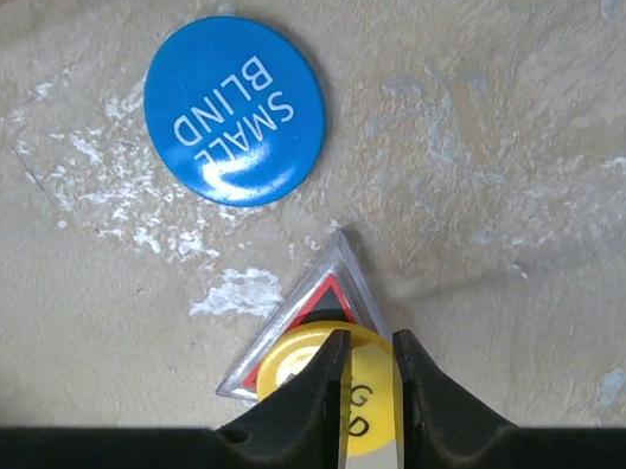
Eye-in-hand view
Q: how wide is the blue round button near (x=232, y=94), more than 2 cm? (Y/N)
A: Y
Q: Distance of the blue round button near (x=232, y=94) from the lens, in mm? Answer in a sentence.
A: The blue round button near (x=232, y=94) appears at a camera distance of 136 mm.
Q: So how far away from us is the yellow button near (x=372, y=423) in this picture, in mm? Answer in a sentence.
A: The distance from the camera to the yellow button near (x=372, y=423) is 153 mm.
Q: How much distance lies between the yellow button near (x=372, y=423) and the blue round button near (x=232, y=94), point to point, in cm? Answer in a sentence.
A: A string stretched from the yellow button near (x=372, y=423) to the blue round button near (x=232, y=94) would measure 10.0 cm.
